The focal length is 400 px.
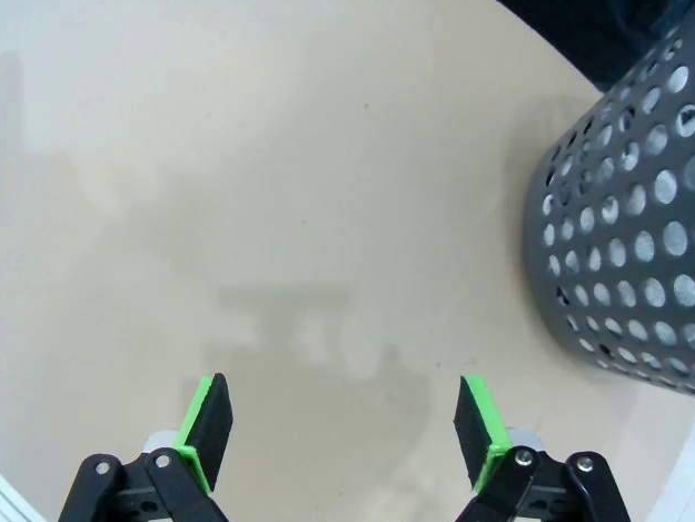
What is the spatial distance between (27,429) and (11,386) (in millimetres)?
31

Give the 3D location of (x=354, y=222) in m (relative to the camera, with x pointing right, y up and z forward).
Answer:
(0.004, 0.025, 0.258)

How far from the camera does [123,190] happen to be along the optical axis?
0.764ft

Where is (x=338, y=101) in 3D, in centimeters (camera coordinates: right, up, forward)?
(-0.6, 11.1, 26.8)

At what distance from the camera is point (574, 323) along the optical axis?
231 mm

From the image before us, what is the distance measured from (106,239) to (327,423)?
0.602 feet

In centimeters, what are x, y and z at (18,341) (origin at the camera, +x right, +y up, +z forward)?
(-22.4, -5.2, 20.5)

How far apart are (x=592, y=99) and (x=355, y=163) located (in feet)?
0.837

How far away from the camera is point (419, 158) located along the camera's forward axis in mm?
273

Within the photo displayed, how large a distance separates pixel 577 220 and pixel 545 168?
73mm

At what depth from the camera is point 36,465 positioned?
0.636ft

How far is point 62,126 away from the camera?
0.753ft

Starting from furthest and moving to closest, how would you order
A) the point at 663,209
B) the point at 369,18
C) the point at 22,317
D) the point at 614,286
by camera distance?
1. the point at 369,18
2. the point at 22,317
3. the point at 614,286
4. the point at 663,209

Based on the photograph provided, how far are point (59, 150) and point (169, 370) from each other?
0.174m

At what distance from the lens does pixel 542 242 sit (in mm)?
247

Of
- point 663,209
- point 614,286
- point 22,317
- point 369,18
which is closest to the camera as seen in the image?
point 663,209

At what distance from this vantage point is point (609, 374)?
28.2cm

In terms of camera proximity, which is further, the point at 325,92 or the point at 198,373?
the point at 325,92

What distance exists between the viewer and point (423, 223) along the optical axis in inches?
10.49

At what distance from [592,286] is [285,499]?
0.227 meters

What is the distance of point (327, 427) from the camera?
237 mm

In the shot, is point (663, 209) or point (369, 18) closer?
point (663, 209)

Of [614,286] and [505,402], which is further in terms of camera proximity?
[505,402]
